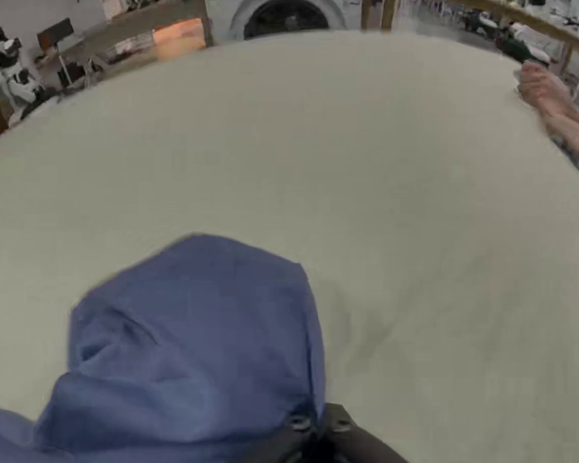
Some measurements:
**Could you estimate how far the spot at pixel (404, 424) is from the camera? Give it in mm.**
The camera is 114 millimeters from the spot at pixel (404, 424).

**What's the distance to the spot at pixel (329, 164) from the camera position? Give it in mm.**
Approximately 250 millimeters.

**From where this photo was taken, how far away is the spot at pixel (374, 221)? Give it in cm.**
It's 20.2 centimeters away.

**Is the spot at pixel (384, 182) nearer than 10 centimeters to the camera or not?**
no

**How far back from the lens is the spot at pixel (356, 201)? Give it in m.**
That's 0.216 meters.

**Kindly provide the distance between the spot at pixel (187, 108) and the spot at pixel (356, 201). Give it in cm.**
29.6 centimeters

